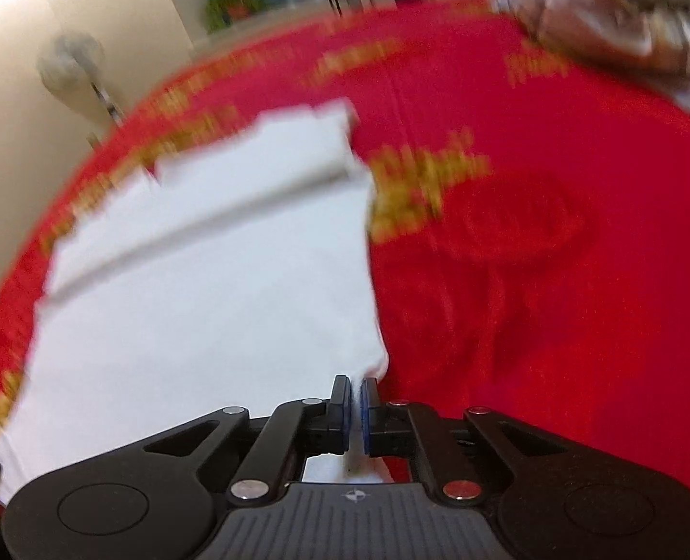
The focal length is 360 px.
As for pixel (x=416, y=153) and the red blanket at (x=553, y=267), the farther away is pixel (x=416, y=153).
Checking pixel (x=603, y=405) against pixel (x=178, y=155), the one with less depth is pixel (x=603, y=405).
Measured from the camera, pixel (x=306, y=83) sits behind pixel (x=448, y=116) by 9.4 inches.
